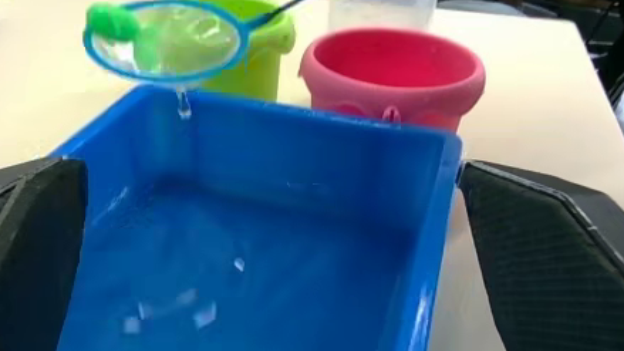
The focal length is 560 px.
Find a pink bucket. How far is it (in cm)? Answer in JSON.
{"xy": [407, 77], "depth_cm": 36.6}
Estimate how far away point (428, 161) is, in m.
0.291
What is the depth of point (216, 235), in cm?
32.5
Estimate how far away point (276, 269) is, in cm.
30.2
